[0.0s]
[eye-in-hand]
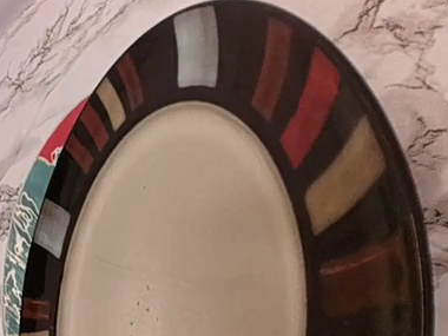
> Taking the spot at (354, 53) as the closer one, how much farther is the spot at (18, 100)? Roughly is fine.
6 inches more distance.
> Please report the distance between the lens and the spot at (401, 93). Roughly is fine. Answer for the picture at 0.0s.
Roughly 6 inches from the viewpoint.
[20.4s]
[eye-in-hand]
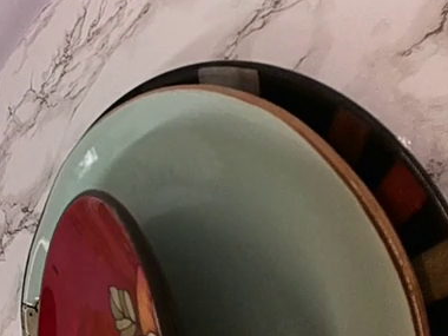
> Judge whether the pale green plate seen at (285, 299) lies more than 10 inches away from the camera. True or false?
False
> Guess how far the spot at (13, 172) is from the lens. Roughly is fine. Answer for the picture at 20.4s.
About 13 inches from the camera.
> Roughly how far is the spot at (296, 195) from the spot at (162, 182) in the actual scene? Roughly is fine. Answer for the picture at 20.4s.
It comes to 2 inches.
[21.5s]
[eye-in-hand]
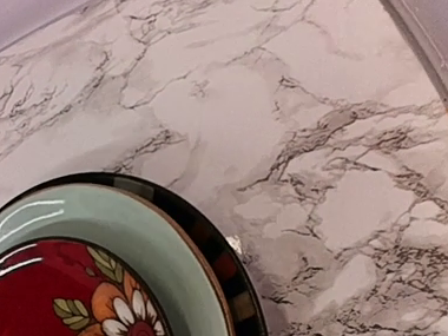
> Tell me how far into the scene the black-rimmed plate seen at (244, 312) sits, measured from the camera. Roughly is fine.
Estimated at 7 inches.
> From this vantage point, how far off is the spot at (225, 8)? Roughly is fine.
Somewhere near 12 inches.
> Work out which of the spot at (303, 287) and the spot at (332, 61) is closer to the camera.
That would be the spot at (303, 287).
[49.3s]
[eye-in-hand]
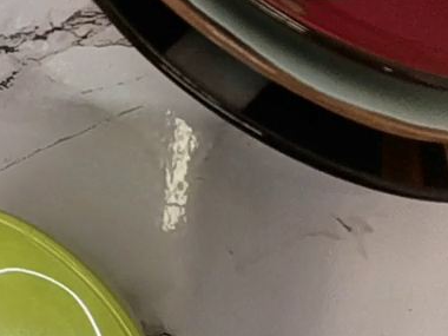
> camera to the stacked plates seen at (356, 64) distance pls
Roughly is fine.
Roughly 3 inches from the viewpoint.
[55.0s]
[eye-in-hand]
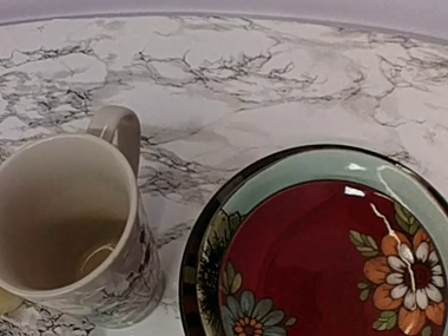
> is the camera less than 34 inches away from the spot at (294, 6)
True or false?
True
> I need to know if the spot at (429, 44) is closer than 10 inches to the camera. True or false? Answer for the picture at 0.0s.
True
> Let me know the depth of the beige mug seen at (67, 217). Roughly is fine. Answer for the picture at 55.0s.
I'd say 10 inches.
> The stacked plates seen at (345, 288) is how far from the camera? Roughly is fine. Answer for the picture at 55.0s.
Estimated at 10 inches.
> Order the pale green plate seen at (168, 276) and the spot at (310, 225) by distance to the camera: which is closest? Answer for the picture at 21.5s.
The nearer one is the pale green plate seen at (168, 276).
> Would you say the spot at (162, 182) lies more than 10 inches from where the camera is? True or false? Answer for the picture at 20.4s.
False
